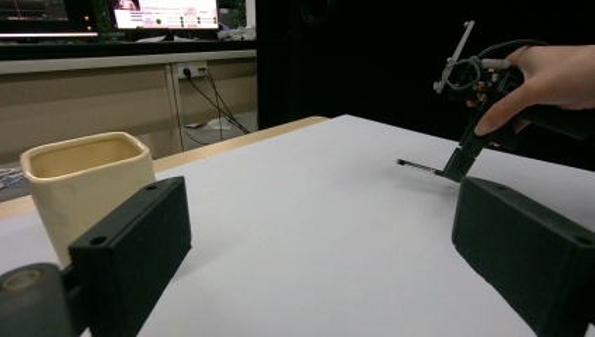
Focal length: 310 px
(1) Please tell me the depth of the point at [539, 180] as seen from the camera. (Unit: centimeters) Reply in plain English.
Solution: The point at [539, 180] sits 46.0 cm from the camera.
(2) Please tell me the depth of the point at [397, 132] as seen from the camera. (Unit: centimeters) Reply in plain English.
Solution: The point at [397, 132] sits 65.8 cm from the camera.
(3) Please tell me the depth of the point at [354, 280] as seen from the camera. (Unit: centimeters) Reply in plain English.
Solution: The point at [354, 280] sits 26.7 cm from the camera.
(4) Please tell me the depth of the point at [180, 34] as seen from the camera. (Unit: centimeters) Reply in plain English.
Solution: The point at [180, 34] sits 175.5 cm from the camera.
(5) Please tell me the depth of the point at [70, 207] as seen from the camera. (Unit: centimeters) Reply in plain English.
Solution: The point at [70, 207] sits 21.2 cm from the camera.
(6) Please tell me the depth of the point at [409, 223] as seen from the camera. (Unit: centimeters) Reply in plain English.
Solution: The point at [409, 223] sits 34.7 cm from the camera.
